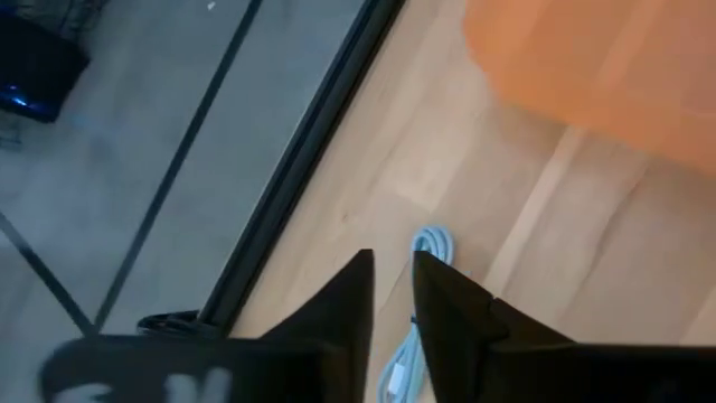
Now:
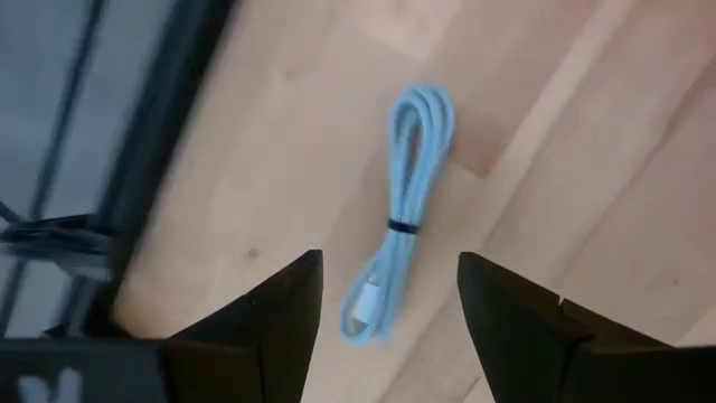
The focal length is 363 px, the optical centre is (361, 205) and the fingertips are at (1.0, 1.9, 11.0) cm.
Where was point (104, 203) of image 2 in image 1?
[211, 302]
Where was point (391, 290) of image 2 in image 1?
[412, 372]
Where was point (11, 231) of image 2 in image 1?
[146, 320]
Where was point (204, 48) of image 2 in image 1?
[290, 201]
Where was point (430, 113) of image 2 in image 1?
[436, 244]
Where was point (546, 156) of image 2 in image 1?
[518, 276]
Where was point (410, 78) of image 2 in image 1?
[424, 221]
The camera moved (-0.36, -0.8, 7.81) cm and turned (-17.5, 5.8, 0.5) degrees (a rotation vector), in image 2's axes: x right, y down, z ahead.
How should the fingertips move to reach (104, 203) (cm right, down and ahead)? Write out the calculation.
Same point in image 1: (211, 302)
Lens distortion: small
Without the rotation = (211, 302) rotated by (17.5, -5.8, -0.5) degrees = (172, 192)
Shift in x = 172 - 104 = 68 px
Pixels from centre = 172 - 361 = -189 px
Depth = (focal length × move right - pixels from centre × move ahead) / shift = (363 × (-0.36) - (-189) × 7.81) / 68 = (-130.68 - (-1476.09)) / 68 = 1345.41 / 68 = 19.8 cm
Right of the camera ≈ -14.2 cm
Down from the camera ≈ -0.1 cm
From the fingertips = (right, down, depth) - fingertips = (-14.2, -0.1, 19.8) - (1.0, 1.9, 11.0) = (-15.2, -2.0, 8.8) cm
Between the fingers? no
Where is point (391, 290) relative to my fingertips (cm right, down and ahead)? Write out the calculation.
Same point in image 1: (412, 372)
Lens distortion: small
Without the rotation = (412, 372) rotated by (17.5, -5.8, -0.5) degrees = (373, 250)
Shift in y = 250 - 290 = -40 px
Pixels from centre = 250 - 205 = 45 px
Depth = (focal length × move down - pixels from centre × move ahead) / shift = (363 × (-0.8) - 45 × 7.81) / (-40) = (-290.4 - 351.45) / (-40) = -641.85 / (-40) = 16.0 cm
Right of the camera = (x - centre x) × depth / focal length = (391 - 361) × 16.0 / 363 = 1.3 cm
Down from the camera = (y - centre y) × depth / focal length = (290 - 205) × 16.0 / 363 = 3.7 cm
From the fingertips = (right, down, depth) - fingertips = (1.3, 3.7, 16.0) - (1.0, 1.9, 11.0) = (0.3, 1.8, 5.0) cm
Between the fingers? no
